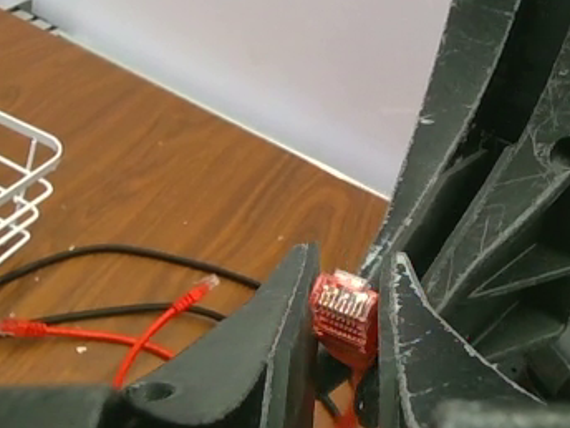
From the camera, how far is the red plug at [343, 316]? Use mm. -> 120 mm.
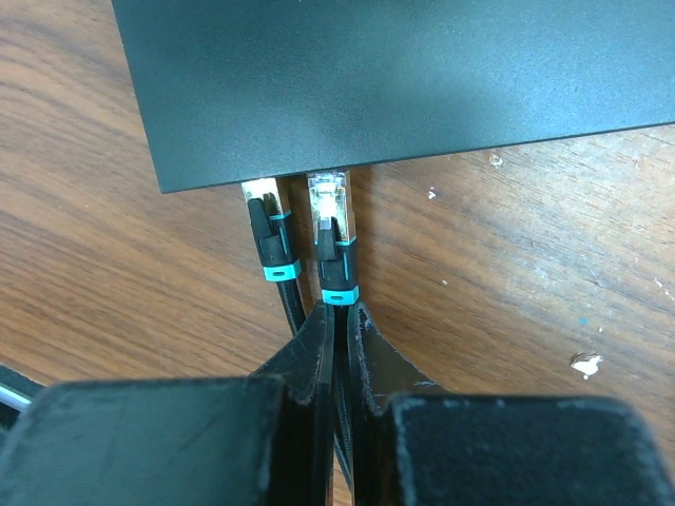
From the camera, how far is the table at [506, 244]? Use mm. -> 134 mm.
